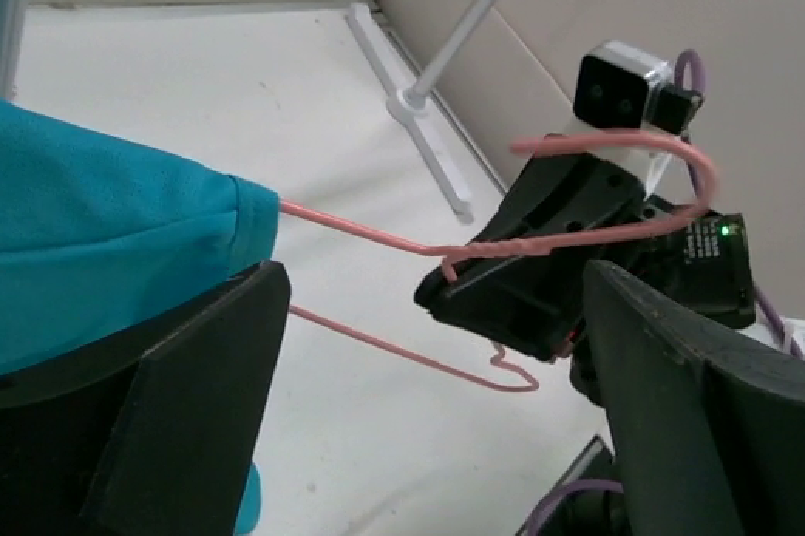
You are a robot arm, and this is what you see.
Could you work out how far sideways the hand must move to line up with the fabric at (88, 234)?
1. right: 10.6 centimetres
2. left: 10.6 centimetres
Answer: 2
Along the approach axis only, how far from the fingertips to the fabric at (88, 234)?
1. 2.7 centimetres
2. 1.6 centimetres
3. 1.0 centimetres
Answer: 1
